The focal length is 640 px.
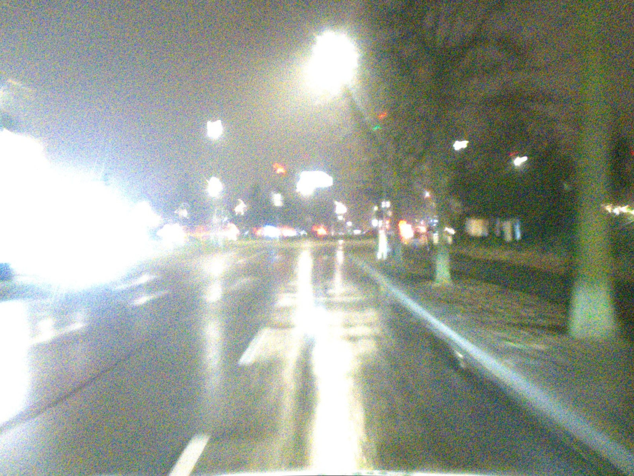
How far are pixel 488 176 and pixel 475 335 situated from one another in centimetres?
2473

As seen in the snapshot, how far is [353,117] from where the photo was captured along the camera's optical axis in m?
27.8

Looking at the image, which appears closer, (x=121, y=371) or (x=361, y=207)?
(x=121, y=371)

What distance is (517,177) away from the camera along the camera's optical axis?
30.0 meters

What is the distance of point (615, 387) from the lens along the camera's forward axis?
598cm

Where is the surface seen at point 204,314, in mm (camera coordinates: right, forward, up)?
(-2223, 12703, -1442)

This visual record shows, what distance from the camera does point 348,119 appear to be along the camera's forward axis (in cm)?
2832

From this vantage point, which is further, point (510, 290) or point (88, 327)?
point (510, 290)

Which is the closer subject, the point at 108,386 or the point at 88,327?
the point at 108,386

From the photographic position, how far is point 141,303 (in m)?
14.3

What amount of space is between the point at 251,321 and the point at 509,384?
581 cm

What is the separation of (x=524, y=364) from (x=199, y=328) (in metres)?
5.70

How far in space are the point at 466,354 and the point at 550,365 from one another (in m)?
1.67

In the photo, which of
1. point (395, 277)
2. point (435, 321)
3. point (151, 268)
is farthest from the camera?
point (151, 268)

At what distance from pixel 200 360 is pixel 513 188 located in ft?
79.5

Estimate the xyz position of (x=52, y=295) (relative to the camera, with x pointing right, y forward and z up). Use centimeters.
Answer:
(-669, 1638, -138)

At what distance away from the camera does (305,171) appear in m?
53.8

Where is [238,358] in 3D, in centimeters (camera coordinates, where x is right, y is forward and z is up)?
(-102, 839, -150)

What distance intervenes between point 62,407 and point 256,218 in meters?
72.7

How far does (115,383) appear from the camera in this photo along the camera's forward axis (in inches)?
270

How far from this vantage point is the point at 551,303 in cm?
1331

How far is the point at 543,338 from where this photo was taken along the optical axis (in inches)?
344

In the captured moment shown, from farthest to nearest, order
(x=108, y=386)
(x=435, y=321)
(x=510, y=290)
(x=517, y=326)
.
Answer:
(x=510, y=290) → (x=435, y=321) → (x=517, y=326) → (x=108, y=386)
